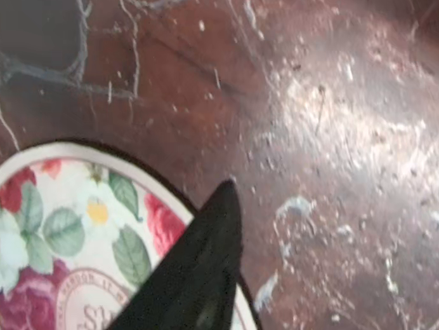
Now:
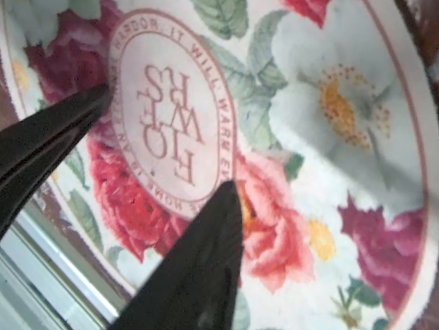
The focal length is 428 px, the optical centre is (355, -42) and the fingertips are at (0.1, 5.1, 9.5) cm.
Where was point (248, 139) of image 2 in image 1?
out of view
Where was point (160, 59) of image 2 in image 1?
[95, 301]
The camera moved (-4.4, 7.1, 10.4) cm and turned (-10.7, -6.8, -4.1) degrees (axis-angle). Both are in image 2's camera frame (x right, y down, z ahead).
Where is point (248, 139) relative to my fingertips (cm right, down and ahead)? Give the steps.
Same point in image 1: out of view, so can't triangulate
Estimated depth ≈ 12.3 cm
Right of the camera ≈ -3.1 cm
Down from the camera ≈ 4.8 cm
Offset = (right, down, depth) − fingertips = (-3.1, 4.8, 12.3) − (0.1, 5.1, 9.5) = (-3.2, -0.3, 2.8) cm
Would closing now pinch that exact spot? no
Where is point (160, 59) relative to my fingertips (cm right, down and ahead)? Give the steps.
Same point in image 1: (95, 301)
Lens distortion: small, but non-square pixels can throw off triangulation
Estimated depth ≈ 13.2 cm
Right of the camera ≈ -6.0 cm
Down from the camera ≈ 2.9 cm
Offset = (right, down, depth) − fingertips = (-6.0, 2.9, 13.2) − (0.1, 5.1, 9.5) = (-6.1, -2.2, 3.7) cm
Would closing now pinch that exact spot? no
